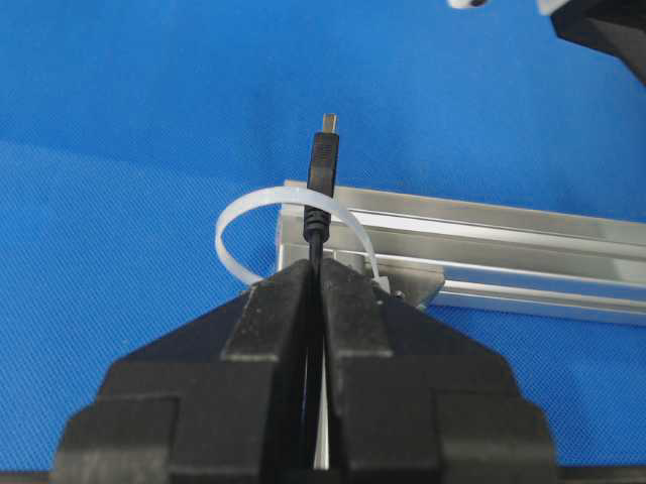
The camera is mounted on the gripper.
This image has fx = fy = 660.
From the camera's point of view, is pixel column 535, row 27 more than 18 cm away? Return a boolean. true
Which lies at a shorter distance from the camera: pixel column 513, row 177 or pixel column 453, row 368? pixel column 453, row 368
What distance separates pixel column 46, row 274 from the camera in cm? 23.3
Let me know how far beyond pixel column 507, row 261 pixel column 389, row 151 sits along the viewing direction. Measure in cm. 6.6
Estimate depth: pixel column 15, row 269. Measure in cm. 23.2
